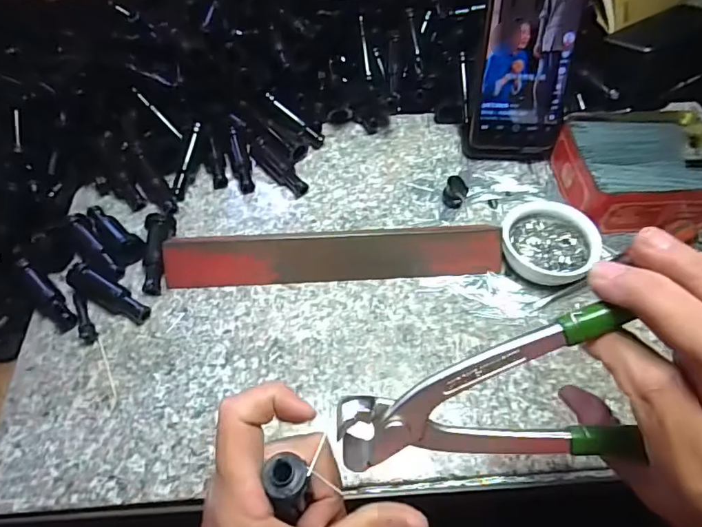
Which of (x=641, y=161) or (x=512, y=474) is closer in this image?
(x=512, y=474)

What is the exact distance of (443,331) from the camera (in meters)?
0.37

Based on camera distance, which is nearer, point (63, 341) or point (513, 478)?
point (513, 478)

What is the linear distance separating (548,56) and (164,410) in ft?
1.34

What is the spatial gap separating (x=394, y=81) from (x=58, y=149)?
31.9cm

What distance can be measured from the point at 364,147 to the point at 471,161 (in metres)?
0.10

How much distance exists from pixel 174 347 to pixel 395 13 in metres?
0.39

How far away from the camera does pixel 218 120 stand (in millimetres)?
483

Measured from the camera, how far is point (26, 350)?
1.187 ft

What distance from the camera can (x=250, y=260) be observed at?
399 millimetres

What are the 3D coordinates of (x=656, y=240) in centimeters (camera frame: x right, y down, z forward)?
(11.5, -0.9, 18.8)

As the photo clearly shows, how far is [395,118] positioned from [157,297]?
0.29m

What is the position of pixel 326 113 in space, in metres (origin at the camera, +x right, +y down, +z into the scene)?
(-0.025, -0.153, 0.510)

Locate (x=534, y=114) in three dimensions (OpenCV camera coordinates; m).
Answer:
(0.164, -0.133, 0.446)

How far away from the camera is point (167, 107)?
46.0cm

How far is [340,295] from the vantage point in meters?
0.39

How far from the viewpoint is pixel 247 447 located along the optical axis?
0.683 feet

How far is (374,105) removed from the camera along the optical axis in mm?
501

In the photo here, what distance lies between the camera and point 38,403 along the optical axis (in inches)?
13.27

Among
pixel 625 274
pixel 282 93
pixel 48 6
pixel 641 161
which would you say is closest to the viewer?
pixel 625 274

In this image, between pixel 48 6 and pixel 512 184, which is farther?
pixel 48 6

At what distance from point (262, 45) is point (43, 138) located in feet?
0.72

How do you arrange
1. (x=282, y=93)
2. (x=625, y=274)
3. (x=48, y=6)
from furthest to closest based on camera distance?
1. (x=48, y=6)
2. (x=282, y=93)
3. (x=625, y=274)
